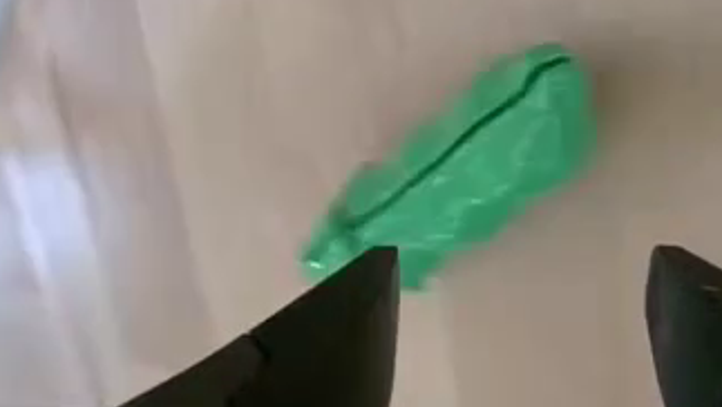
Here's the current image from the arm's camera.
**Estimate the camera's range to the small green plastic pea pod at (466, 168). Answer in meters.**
0.153 meters

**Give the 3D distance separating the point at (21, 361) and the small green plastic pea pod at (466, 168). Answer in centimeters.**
24.8 centimeters

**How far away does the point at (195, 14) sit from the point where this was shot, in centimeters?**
21.7 centimeters

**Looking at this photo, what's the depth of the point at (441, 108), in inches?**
7.1 inches

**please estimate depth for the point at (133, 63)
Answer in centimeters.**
23.7 centimeters

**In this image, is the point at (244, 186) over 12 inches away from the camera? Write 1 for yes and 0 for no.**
0

